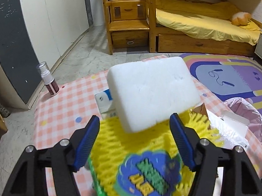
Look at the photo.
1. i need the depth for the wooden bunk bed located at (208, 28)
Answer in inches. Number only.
42.5
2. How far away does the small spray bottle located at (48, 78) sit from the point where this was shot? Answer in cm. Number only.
28.2
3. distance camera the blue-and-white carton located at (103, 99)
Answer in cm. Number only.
16.7
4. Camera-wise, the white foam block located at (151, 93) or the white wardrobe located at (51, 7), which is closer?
white foam block
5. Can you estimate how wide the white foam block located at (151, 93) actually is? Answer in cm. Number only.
6.5
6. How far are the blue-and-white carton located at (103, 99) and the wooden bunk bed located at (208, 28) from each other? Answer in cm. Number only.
136.2
